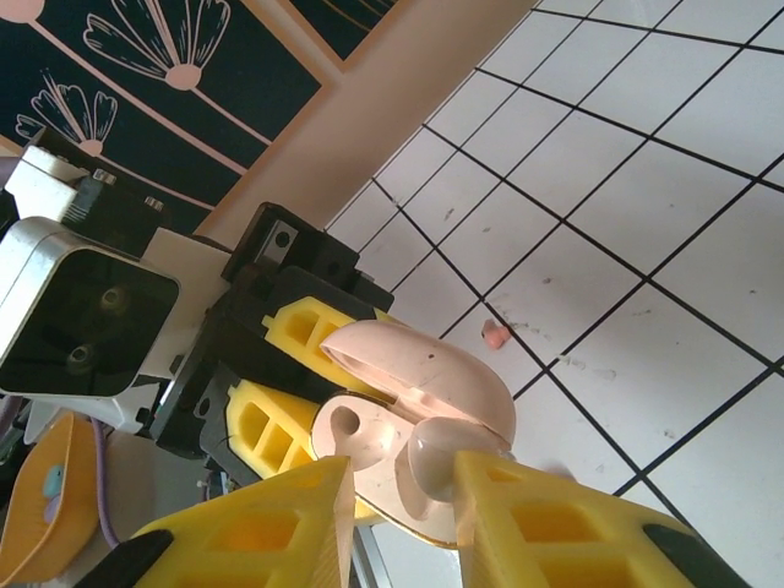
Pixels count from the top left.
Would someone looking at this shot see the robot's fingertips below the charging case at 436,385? Yes.
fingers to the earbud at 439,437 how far Roughly 1 cm.
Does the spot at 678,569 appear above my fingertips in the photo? No.
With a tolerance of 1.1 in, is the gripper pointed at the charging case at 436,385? yes
